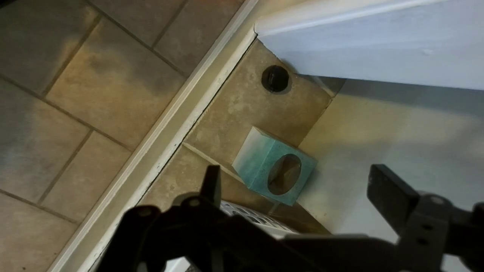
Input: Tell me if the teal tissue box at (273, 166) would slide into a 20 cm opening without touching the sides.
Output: yep
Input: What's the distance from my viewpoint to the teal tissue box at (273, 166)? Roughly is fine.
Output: ~54 cm
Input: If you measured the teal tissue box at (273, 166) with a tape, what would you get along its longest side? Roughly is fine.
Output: ~16 cm
